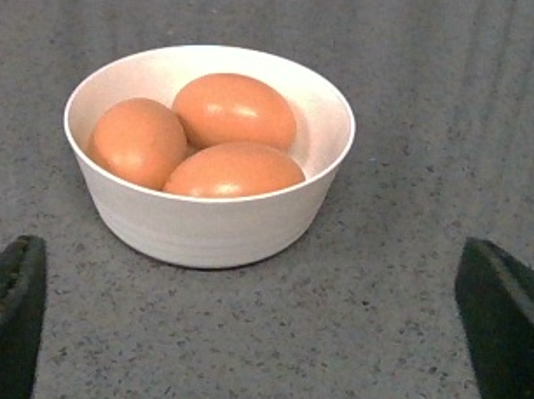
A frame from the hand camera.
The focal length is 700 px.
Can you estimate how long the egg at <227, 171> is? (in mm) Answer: Approximately 48 millimeters
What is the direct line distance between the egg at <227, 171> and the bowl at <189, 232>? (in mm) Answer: Approximately 26 millimeters
